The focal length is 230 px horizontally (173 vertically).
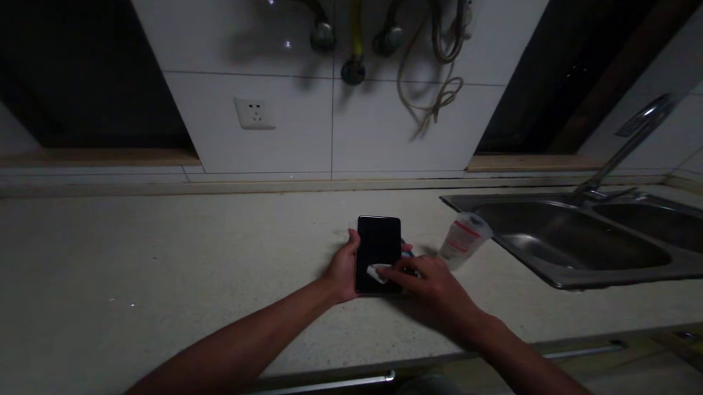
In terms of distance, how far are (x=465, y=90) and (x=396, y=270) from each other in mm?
618

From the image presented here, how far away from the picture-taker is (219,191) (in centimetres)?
67.0

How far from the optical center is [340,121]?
0.63 meters

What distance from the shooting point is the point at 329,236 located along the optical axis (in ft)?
1.63

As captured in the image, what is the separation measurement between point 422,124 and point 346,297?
0.61 m

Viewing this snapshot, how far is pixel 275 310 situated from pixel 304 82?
0.62 metres

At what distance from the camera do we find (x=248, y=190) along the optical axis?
685 millimetres

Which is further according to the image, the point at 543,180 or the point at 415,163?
the point at 543,180

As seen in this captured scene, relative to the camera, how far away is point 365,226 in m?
0.37

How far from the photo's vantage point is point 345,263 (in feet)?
1.03

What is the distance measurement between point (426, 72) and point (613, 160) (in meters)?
0.61

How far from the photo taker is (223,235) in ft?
1.58

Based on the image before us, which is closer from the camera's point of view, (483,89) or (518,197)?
(483,89)

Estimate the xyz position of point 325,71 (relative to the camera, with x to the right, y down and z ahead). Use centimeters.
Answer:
(-6.2, -37.5, 55.5)

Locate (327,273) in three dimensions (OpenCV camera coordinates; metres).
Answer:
(-0.035, 0.147, 0.310)

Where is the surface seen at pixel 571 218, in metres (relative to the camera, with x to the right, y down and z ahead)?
(0.714, 0.096, 0.761)

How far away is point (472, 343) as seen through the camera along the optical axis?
0.26 meters

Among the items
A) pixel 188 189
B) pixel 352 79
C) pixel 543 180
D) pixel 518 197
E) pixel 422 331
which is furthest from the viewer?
pixel 543 180

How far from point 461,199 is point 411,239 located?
337 mm

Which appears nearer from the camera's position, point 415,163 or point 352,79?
point 352,79

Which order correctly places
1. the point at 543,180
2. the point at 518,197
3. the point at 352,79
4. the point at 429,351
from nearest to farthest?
the point at 429,351 < the point at 352,79 < the point at 518,197 < the point at 543,180

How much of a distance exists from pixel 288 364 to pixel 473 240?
0.33 m

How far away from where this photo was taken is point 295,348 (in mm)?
251
